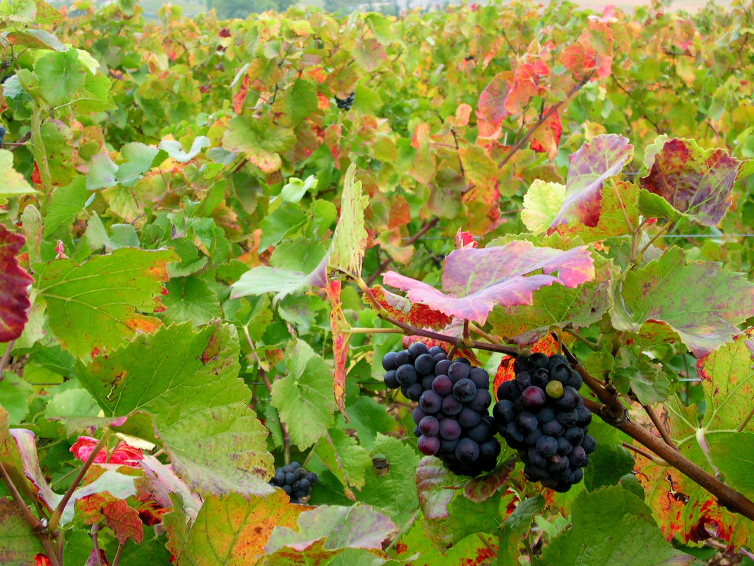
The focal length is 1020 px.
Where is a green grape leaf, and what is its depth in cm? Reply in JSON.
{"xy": [188, 404], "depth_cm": 80.6}
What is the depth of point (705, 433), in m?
0.937
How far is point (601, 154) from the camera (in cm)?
87.6
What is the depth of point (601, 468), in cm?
92.2
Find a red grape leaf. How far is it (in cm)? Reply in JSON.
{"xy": [496, 278], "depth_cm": 76.7}
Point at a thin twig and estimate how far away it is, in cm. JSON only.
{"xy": [78, 481], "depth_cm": 75.3}
